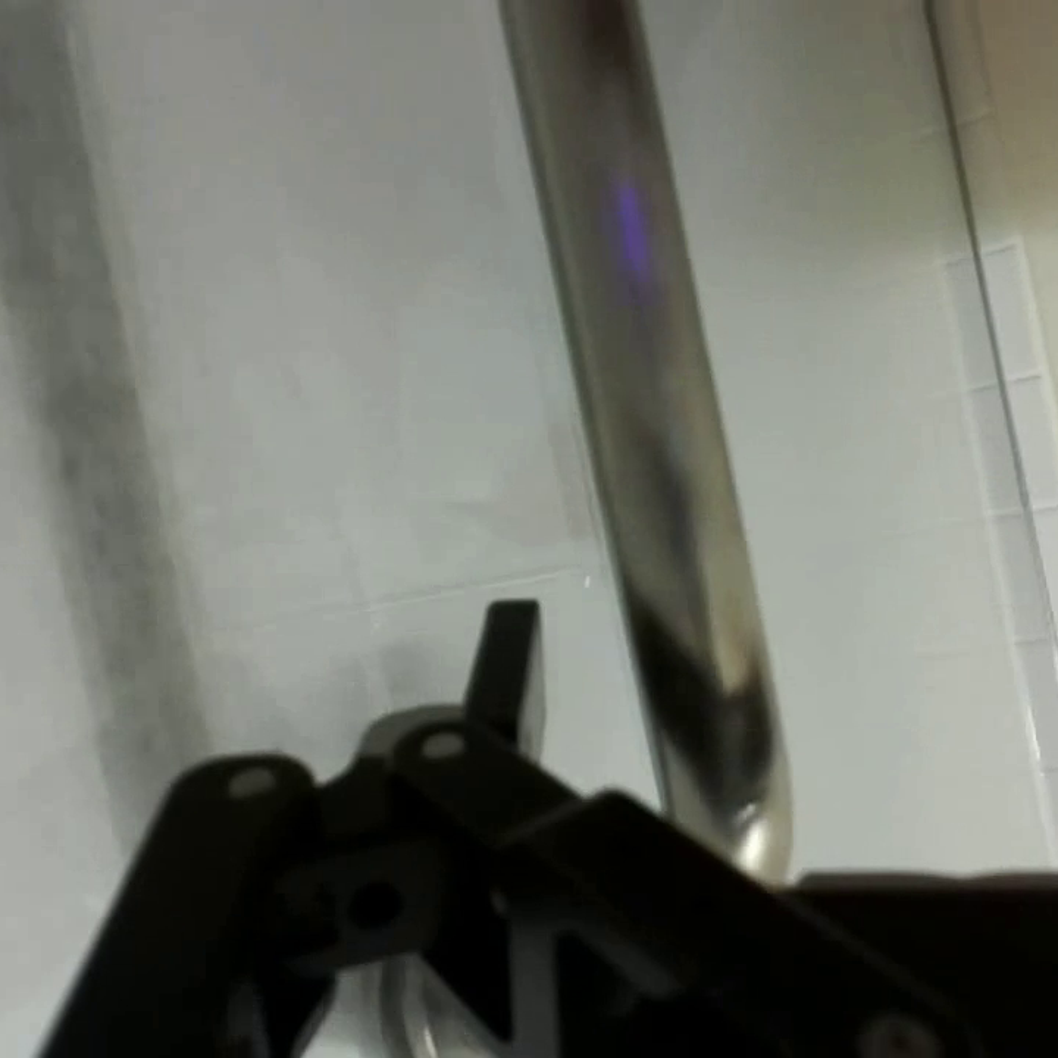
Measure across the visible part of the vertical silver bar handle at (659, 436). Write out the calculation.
Physical span ≈ 2.0 cm
Edges: (590, 451), (723, 424)
Apparent span = √((723 − 590)² + (451 − 424)²) = 136 px
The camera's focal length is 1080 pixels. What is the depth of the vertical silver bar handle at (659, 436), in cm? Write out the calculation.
Distance = focal length × physical span / apparent span = 1080 × 2.0 / 136 = 15.9 cm
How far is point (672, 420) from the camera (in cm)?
15.2
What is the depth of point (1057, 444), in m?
0.911
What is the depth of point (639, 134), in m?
0.151
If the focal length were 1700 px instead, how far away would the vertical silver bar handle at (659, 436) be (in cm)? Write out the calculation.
Distance = focal length × physical span / apparent span = 1700 × 2.0 / 136 = 25.0 cm
